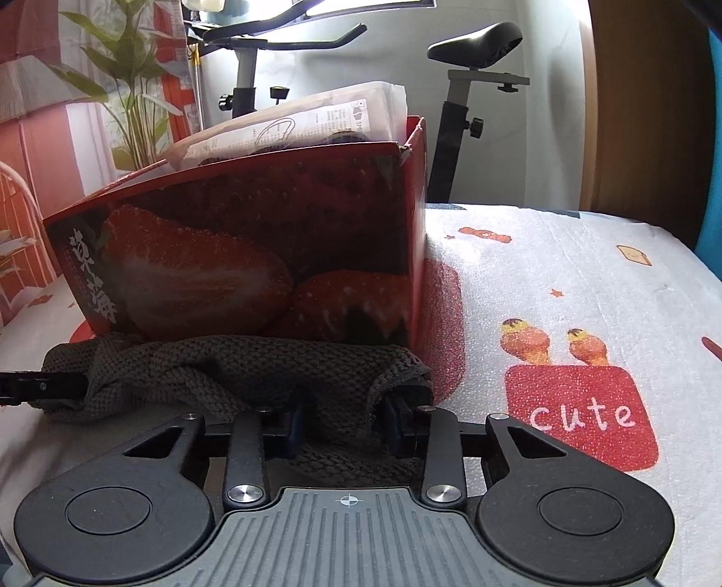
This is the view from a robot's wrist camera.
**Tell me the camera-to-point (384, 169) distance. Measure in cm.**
approx. 12.2 cm

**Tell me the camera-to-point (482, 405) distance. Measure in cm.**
approx. 16.4 cm

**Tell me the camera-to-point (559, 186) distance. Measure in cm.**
approx. 60.7 cm

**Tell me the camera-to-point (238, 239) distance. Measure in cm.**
approx. 15.7 cm

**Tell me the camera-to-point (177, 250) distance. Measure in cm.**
approx. 17.0 cm

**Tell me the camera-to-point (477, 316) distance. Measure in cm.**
approx. 22.5 cm

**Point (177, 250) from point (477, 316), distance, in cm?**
approx. 19.9 cm

